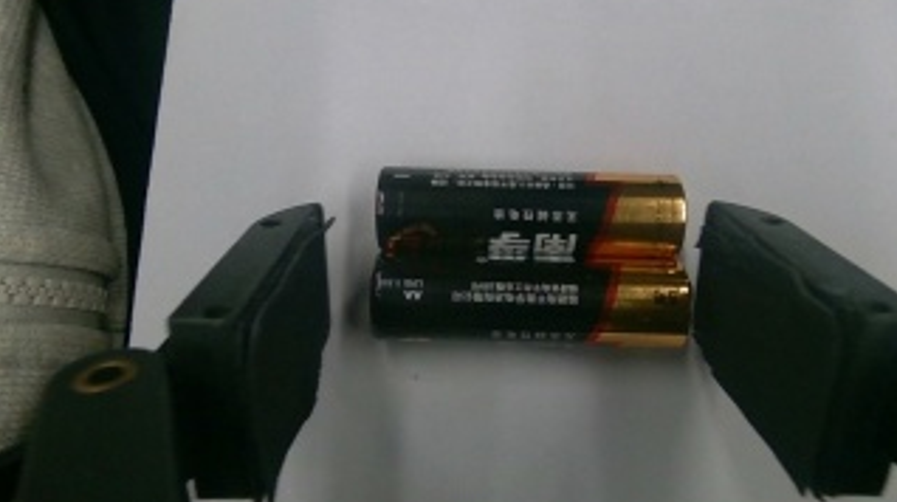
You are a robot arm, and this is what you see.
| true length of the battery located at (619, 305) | 5 centimeters |
